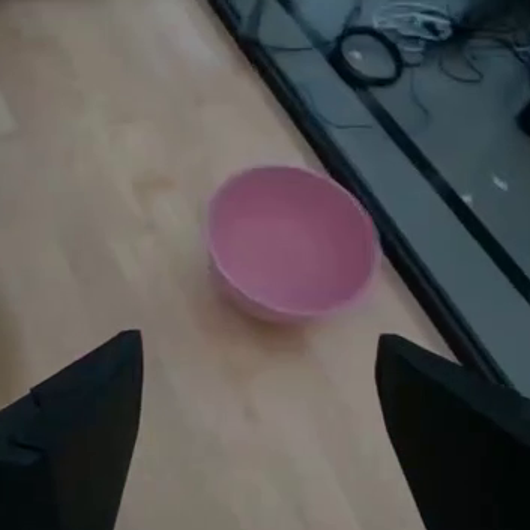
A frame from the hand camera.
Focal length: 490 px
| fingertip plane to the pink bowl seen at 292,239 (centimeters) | 35.9 |
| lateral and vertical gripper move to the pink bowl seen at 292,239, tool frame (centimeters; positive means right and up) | +7.0, -8.2 |
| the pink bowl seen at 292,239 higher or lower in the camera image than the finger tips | higher |
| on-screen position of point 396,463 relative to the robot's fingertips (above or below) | below |
